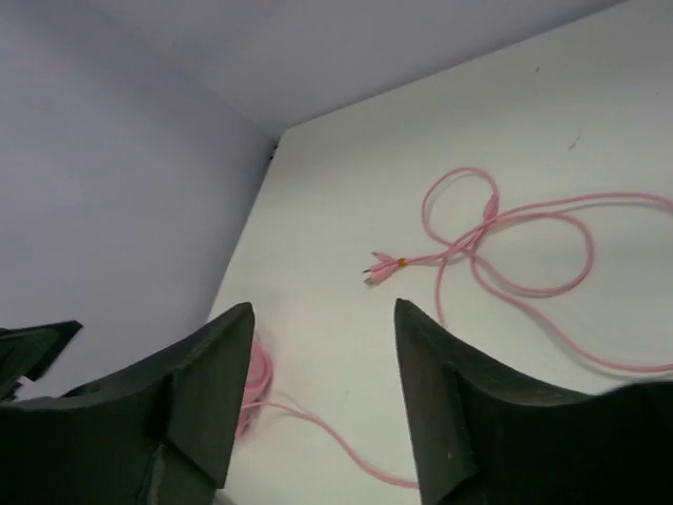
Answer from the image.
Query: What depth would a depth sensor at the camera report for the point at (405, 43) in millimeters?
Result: 639
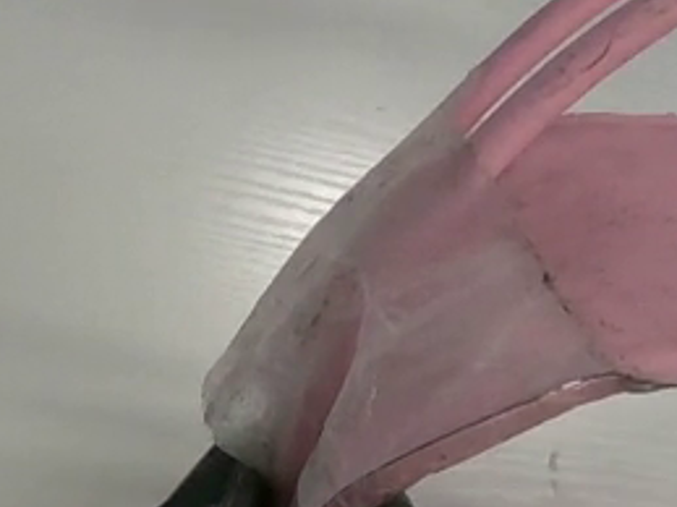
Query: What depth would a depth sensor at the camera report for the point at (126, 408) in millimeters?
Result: 298
